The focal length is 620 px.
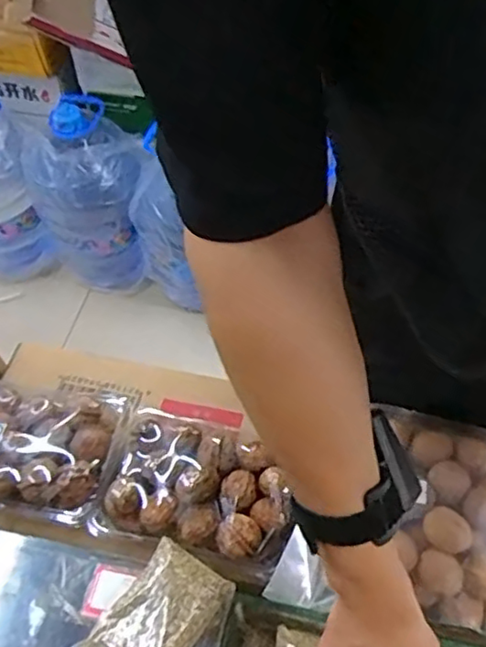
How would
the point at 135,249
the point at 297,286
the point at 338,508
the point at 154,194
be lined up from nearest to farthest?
1. the point at 297,286
2. the point at 338,508
3. the point at 154,194
4. the point at 135,249

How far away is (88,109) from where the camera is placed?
4.040ft

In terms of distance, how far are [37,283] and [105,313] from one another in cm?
19.7

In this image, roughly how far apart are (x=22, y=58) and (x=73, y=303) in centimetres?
52.4

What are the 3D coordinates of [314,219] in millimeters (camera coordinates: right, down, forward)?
(37, -53, 311)

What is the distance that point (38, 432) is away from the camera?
0.550m

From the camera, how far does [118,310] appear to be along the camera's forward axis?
1.408 metres

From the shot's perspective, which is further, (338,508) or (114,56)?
(114,56)

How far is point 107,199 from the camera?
125.0 centimetres

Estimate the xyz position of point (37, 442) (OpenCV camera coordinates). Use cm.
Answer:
(-17.6, 10.2, 54.2)

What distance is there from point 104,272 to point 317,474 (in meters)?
1.155

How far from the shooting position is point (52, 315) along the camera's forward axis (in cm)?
143.1

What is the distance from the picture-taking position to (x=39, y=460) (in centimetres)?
52.7

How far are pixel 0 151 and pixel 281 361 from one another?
113.0 centimetres

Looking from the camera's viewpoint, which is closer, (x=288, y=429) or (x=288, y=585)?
(x=288, y=429)

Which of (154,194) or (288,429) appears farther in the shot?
(154,194)

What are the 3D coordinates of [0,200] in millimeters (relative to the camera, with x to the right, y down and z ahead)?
(-500, -254, 1304)

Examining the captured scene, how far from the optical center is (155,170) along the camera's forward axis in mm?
1201

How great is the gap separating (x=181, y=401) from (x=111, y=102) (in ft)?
2.677

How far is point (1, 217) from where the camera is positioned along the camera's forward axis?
1.323 metres

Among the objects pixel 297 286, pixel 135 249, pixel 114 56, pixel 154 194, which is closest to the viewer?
pixel 297 286

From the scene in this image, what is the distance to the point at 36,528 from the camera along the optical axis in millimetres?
528

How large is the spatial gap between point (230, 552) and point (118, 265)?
1.005 metres
